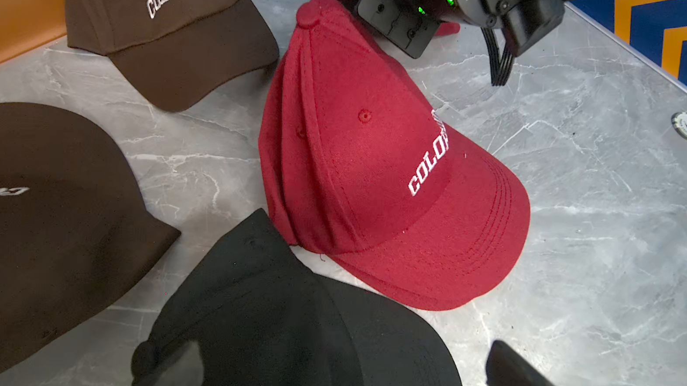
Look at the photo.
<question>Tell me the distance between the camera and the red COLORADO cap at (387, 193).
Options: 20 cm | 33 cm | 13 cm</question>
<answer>20 cm</answer>
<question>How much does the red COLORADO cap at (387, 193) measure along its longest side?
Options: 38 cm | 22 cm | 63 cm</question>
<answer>22 cm</answer>
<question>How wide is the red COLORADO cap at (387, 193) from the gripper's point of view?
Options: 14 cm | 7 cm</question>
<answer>14 cm</answer>
